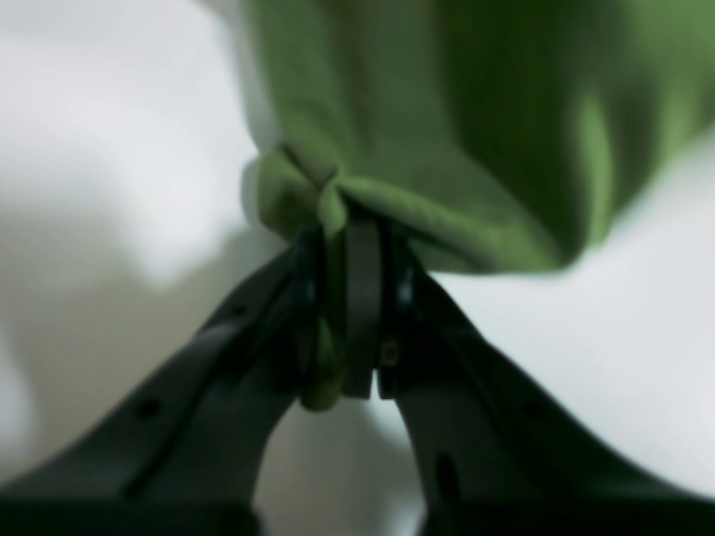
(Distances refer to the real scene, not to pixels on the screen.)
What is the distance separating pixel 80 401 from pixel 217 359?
0.071 meters

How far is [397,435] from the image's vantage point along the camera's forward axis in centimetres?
12.1

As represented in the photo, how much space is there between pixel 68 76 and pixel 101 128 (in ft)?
0.086

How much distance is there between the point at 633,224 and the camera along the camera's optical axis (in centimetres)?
13.9

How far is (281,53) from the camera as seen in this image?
13.0 centimetres

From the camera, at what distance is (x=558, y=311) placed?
13.2 centimetres

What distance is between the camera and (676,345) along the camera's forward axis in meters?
0.132

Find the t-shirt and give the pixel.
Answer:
(464, 98)

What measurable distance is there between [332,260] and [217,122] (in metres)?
0.078

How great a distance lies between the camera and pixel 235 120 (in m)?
0.147

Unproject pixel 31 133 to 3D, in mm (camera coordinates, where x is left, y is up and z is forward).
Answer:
(108, 45, 138)

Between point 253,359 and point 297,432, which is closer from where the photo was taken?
point 253,359

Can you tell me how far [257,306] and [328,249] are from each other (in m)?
0.026

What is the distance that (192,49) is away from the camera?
0.510 feet

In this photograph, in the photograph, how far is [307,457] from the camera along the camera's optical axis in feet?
0.383

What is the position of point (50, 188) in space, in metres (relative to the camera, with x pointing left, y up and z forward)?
(0.097, 0.025, 0.132)

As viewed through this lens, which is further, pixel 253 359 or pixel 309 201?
pixel 309 201
